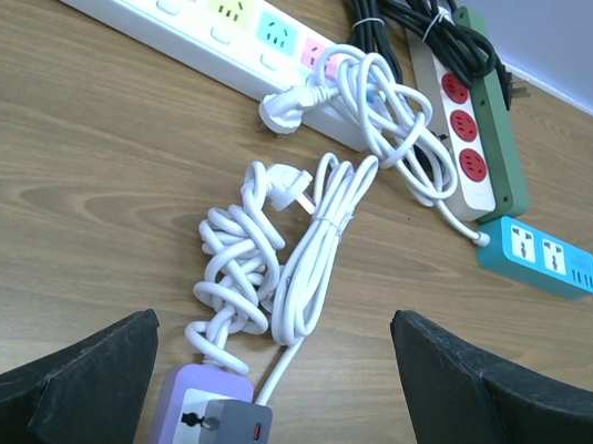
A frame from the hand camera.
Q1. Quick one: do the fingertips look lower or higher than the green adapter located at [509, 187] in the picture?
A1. lower

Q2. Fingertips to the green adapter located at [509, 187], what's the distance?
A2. 36.7 cm

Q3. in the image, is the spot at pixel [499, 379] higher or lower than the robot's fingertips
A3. lower

